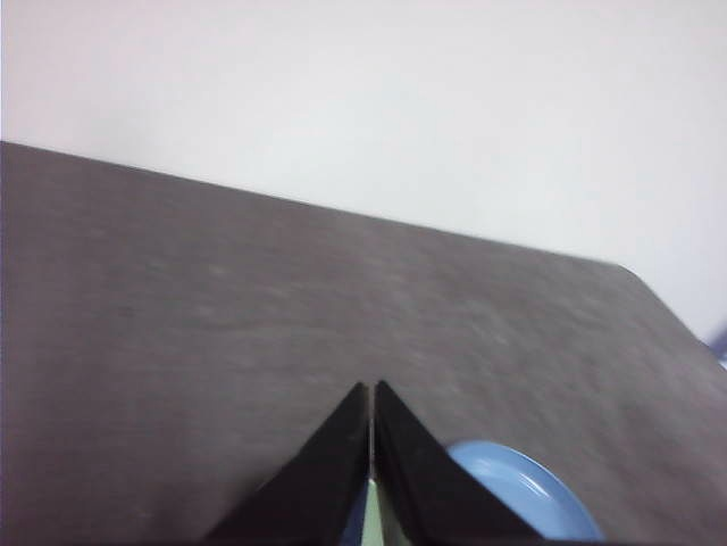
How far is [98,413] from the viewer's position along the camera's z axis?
0.429 metres

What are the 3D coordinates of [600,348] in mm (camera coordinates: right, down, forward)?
(383, 126, 868)

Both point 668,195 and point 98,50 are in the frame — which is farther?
point 668,195

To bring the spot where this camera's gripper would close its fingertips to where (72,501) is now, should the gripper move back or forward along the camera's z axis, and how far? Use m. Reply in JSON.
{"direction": "forward", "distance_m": 0.248}

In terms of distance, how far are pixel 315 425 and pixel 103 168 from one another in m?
0.458

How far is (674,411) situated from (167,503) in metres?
0.751

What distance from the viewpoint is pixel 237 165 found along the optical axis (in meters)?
0.762

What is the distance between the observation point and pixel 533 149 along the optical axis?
905mm

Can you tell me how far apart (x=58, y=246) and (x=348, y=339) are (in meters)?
0.333

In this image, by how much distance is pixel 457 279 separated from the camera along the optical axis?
0.855 m

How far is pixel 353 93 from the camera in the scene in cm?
74.2

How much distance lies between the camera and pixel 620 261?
3.888ft

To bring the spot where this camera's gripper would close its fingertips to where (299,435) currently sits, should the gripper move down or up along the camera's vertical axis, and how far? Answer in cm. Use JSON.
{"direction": "down", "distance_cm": 12.5}

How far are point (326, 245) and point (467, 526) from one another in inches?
28.08

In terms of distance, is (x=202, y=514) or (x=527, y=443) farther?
(x=527, y=443)

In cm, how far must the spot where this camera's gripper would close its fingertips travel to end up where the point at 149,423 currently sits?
38.3

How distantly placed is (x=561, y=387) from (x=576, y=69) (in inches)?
19.65

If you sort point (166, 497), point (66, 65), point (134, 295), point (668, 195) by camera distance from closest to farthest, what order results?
point (166, 497) < point (134, 295) < point (66, 65) < point (668, 195)

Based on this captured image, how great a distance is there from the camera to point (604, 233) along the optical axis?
111.1 cm

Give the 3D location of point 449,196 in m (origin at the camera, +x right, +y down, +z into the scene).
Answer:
(0.138, -0.138, 0.919)

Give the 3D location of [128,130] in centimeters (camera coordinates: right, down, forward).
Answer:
(-32.0, -18.9, 68.3)

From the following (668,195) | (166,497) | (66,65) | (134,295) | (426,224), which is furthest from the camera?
(668,195)

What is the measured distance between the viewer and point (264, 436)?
0.476 m

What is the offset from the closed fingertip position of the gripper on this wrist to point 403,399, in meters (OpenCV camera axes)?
(0.035, 0.114, 0.464)

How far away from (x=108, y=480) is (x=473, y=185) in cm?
72.0

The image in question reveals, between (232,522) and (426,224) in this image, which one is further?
(426,224)

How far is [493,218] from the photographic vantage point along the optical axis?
985 millimetres
